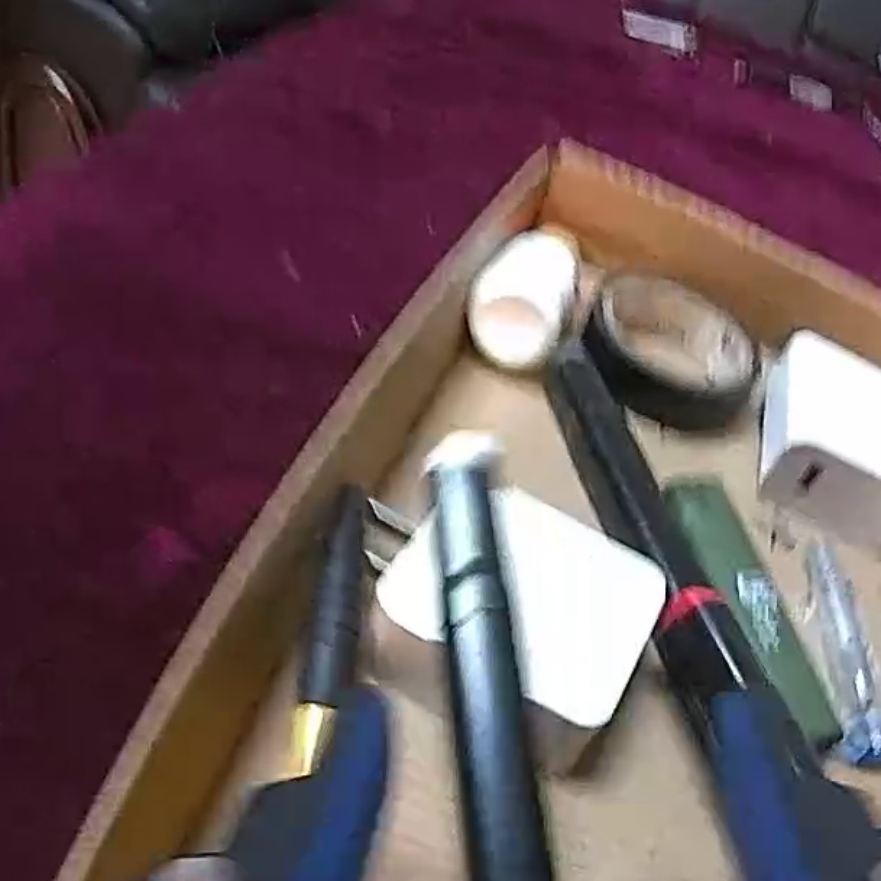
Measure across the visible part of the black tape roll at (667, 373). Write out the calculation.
Real span: about 5.3 cm
Edges: (589, 319), (752, 388)
Span in pixels = sqrt((752 - 589)^2 + (388 - 319)^2) = 177 px
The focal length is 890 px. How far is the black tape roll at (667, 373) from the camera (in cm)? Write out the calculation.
Depth = focal length * real span / span in pixels = 890 * 5.3 / 177 = 26.6 cm
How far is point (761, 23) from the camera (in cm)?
134.1
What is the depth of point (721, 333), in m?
0.29
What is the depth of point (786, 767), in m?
0.10
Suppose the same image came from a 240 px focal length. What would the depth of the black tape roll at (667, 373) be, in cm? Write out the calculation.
Depth = focal length * real span / span in pixels = 240 * 5.3 / 177 = 7.2 cm
